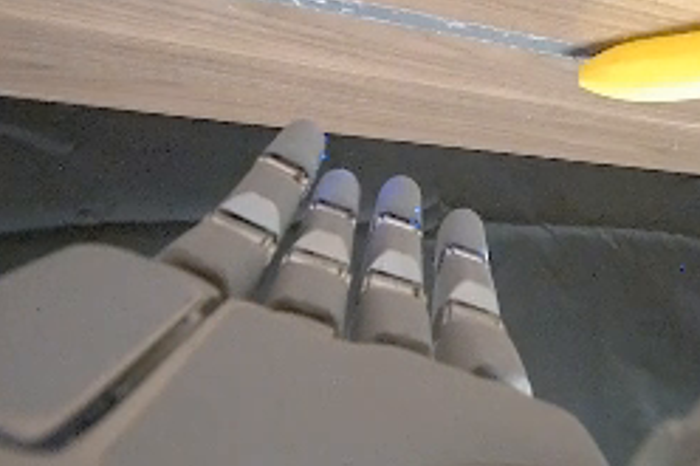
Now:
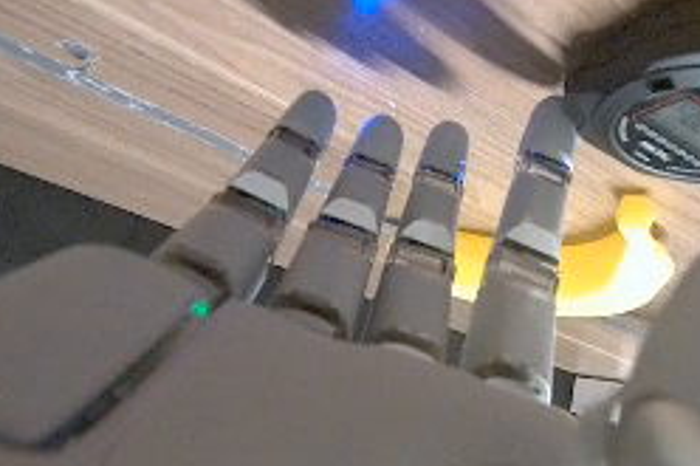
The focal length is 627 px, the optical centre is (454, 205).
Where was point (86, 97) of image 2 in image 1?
[304, 17]
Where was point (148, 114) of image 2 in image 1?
[356, 15]
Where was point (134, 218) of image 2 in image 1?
[333, 138]
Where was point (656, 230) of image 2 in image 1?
out of view
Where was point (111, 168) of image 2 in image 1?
[318, 88]
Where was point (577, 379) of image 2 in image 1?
out of view
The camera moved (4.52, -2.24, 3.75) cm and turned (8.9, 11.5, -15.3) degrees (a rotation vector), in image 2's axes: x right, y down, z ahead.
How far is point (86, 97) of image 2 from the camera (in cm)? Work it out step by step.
Same point in image 1: (304, 17)
Lens distortion: small, but non-square pixels can throw off triangulation
Depth ≈ 29.3 cm
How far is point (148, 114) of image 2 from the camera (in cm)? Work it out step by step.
Same point in image 1: (356, 15)
Lens distortion: small, but non-square pixels can throw off triangulation
Depth ≈ 29.7 cm
